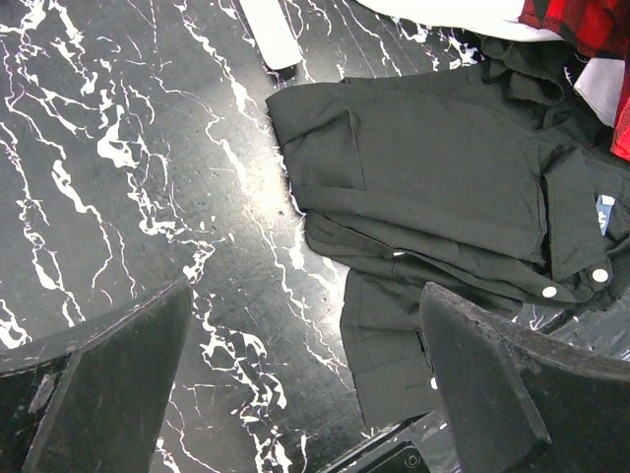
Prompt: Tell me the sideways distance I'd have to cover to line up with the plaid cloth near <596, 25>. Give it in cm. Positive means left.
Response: -26.3

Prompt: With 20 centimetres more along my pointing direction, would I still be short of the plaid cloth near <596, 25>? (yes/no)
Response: yes

